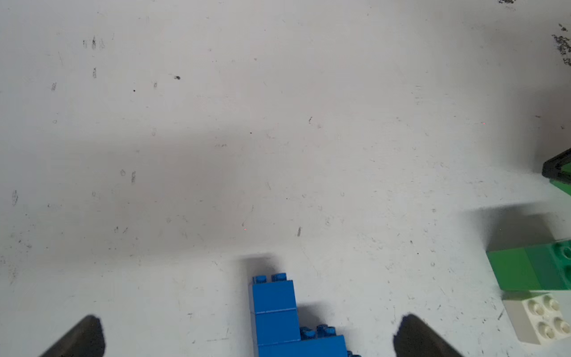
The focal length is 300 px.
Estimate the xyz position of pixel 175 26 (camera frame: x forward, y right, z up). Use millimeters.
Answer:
(320, -126, 163)

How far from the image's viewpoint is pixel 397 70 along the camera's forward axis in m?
0.365

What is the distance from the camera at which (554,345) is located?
30.2cm

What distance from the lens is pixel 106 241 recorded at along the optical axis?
240 millimetres

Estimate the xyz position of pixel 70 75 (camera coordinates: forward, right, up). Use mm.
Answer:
(276, -220, 99)

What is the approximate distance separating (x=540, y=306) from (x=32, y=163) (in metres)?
0.452

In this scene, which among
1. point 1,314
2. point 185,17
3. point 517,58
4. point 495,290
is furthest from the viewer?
point 517,58

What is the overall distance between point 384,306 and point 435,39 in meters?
0.308

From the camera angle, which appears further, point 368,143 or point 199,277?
point 368,143

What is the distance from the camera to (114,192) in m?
0.253

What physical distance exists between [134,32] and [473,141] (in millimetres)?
390

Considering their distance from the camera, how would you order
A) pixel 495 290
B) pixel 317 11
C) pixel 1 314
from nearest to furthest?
pixel 1 314 → pixel 495 290 → pixel 317 11

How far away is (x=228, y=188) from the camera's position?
0.277 metres

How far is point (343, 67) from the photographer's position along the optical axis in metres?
0.350

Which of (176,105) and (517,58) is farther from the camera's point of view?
(517,58)

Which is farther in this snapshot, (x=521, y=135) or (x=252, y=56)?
(x=521, y=135)

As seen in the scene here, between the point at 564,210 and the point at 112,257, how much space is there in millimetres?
444

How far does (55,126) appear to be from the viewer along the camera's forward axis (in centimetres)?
25.8

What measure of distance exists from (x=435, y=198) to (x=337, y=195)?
0.101 metres

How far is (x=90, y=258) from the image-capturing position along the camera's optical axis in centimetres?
23.3

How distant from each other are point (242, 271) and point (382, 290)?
12.4 centimetres

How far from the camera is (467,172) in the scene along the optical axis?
0.340m

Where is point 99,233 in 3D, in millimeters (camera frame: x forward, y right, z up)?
(241, -159, -44)
